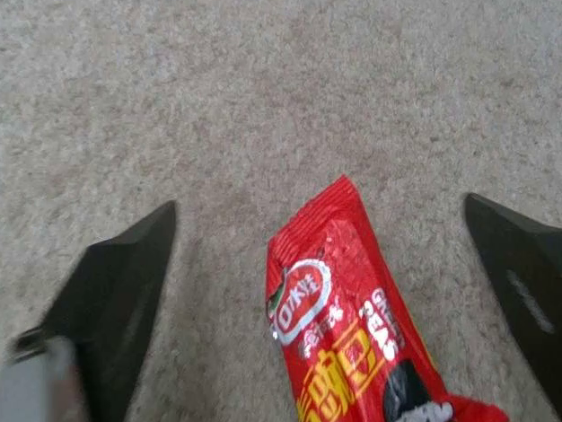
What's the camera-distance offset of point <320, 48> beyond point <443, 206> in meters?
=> About 0.038 meters.
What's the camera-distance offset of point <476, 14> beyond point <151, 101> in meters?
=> About 0.028 meters.
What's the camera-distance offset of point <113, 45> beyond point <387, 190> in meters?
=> About 0.035 meters.
